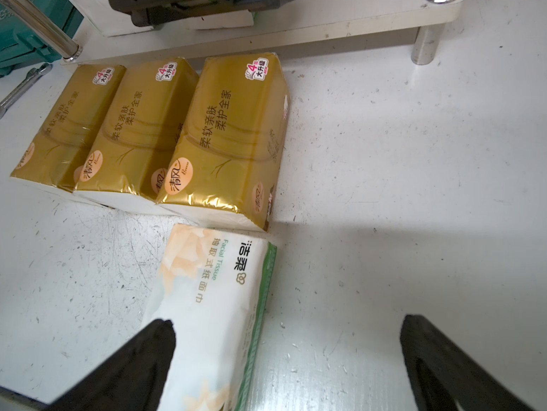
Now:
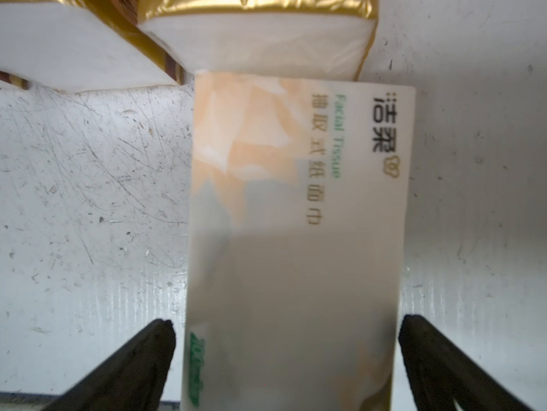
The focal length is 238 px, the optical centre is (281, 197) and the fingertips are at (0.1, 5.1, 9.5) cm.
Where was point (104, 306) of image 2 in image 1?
[105, 345]
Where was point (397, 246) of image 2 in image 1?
[234, 321]
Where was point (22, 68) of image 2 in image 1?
[113, 205]
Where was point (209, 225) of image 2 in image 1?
[157, 298]
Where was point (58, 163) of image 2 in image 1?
[113, 250]
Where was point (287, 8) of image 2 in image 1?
[205, 206]
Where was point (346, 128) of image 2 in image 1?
[224, 256]
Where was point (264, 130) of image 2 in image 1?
[188, 252]
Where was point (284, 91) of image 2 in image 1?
[203, 236]
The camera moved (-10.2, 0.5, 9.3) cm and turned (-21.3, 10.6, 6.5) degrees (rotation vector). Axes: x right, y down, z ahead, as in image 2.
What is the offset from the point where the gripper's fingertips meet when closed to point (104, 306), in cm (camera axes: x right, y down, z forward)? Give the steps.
Match in image 1: (105, 345)
Lens distortion: small, but non-square pixels can throw off triangulation
Estimated depth ≈ 15.8 cm
Right of the camera ≈ -11.8 cm
Down from the camera ≈ 6.8 cm
From the fingertips = (right, down, depth) − fingertips = (-11.8, 6.8, 15.8) − (0.1, 5.1, 9.5) = (-11.9, 1.7, 6.3) cm
Between the fingers? no
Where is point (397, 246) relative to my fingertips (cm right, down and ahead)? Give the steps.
Match in image 1: (234, 321)
Lens distortion: small
Without the rotation = (234, 321) rotated by (21.3, -10.6, -6.5) degrees = (203, 232)
Shift in x = 203 − 397 = -194 px
Pixels from centre = 203 − 281 = -78 px
Depth = (focal length × move right − pixels from centre × move ahead) ÷ shift = (238 × (-10.2) − (-78) × 9.3) ÷ (-194) = (-2427.6 − (-725.4)) ÷ (-194) = -1702.2 ÷ (-194) = 8.8 cm
Right of the camera = (x − centre x) × depth ÷ focal length = (397 − 281) × 8.8 ÷ 238 = 4.3 cm
Down from the camera = (y − centre y) × depth ÷ focal length = (246 − 197) × 8.8 ÷ 238 = 1.8 cm
From the fingertips = (right, down, depth) − fingertips = (4.3, 1.8, 8.8) − (0.1, 5.1, 9.5) = (4.2, -3.3, -0.7) cm
Between the fingers? no
